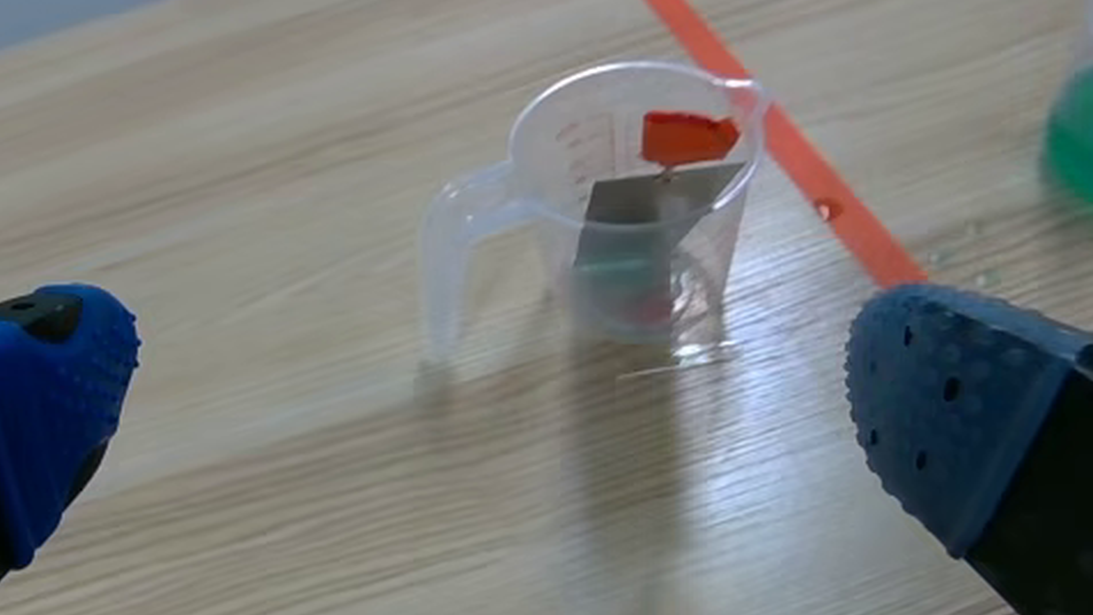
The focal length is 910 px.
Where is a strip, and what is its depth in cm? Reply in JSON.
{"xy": [843, 212], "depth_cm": 40.2}
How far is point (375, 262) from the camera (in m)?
0.435
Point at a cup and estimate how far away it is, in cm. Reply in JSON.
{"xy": [634, 235], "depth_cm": 30.8}
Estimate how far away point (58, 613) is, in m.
0.347
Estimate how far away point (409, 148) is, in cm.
48.5
